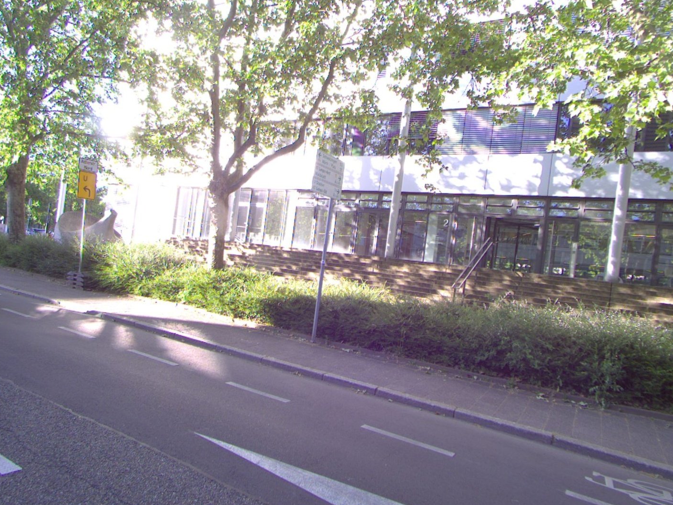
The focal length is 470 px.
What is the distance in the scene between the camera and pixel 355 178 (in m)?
23.8

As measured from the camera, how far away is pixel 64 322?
336 inches

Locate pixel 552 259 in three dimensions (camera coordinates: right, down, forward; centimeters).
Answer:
(875, 27, 1957)

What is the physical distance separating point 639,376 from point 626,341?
487mm

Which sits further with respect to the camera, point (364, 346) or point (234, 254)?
point (234, 254)

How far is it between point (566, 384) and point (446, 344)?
191 centimetres

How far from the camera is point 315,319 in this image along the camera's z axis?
9.25 metres

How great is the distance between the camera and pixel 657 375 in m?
6.72

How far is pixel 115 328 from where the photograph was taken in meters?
8.67

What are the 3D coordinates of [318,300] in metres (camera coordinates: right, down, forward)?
(-0.37, 0.91, 9.26)

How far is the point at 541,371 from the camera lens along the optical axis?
7482 mm

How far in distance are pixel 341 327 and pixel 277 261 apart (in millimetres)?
10403

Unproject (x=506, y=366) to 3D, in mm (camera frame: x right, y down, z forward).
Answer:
(2747, 1781, 7700)

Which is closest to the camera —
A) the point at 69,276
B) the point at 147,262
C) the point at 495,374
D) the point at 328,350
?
the point at 495,374

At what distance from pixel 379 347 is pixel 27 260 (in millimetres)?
12348

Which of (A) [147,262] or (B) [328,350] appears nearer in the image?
(B) [328,350]

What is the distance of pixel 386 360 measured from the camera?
28.0ft

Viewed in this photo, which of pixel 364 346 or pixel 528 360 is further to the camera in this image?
pixel 364 346

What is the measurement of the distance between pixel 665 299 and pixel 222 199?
12.4 metres

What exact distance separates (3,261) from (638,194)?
22.8 m

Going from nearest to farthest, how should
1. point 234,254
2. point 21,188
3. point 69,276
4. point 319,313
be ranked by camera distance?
1. point 319,313
2. point 69,276
3. point 21,188
4. point 234,254

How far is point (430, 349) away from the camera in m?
8.38

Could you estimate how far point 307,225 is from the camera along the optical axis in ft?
87.0
